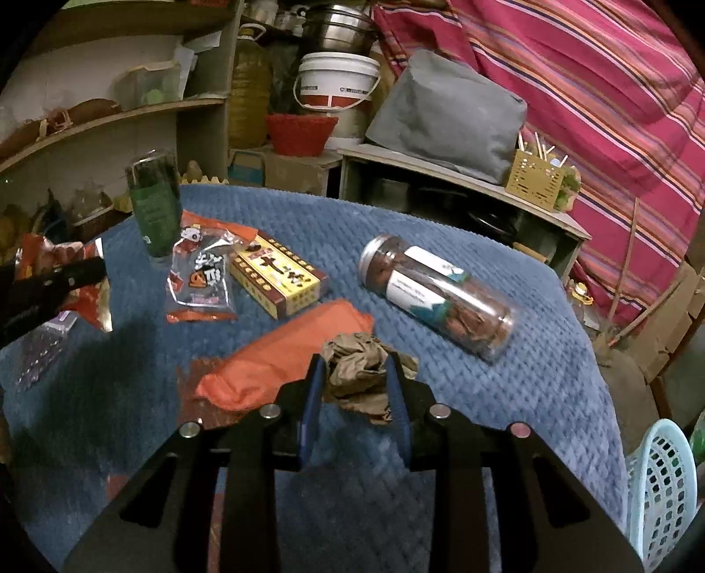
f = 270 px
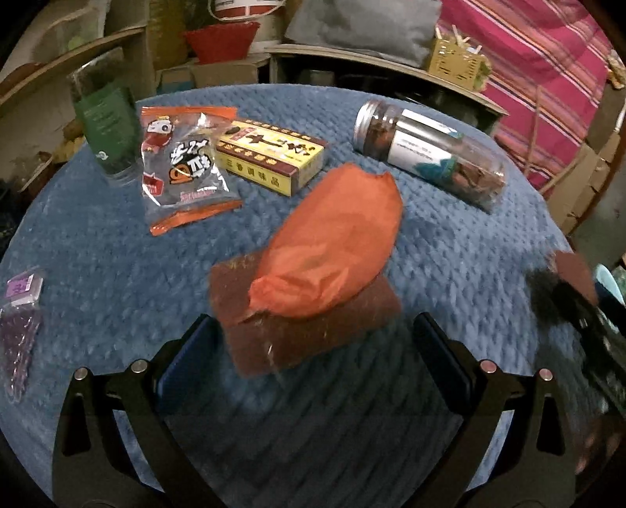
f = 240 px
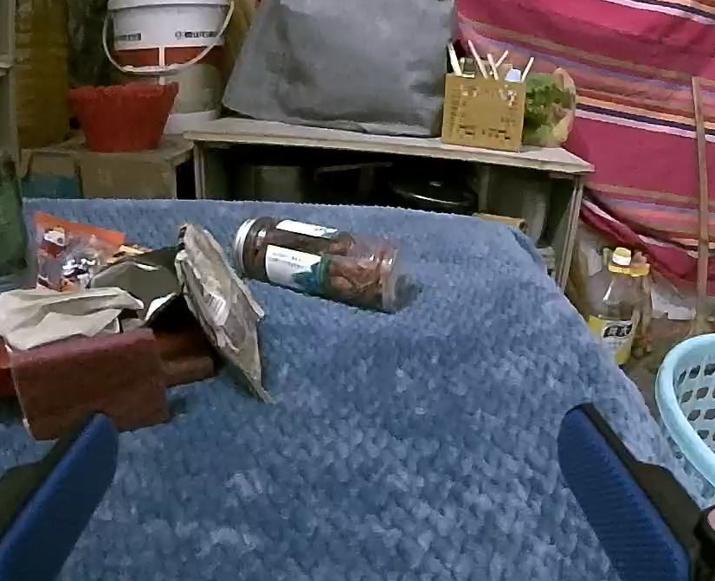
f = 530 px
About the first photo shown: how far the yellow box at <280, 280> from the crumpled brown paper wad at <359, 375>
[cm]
The distance from the yellow box at <280, 280> to the crumpled brown paper wad at <359, 375> is 14.4cm.
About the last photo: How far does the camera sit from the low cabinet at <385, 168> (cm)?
The low cabinet at <385, 168> sits 108.9cm from the camera.
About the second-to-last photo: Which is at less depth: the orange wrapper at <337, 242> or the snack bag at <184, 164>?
Checking the orange wrapper at <337, 242> against the snack bag at <184, 164>, the one with less depth is the orange wrapper.
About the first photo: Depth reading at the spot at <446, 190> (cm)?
The spot at <446, 190> is at a depth of 78.2cm.
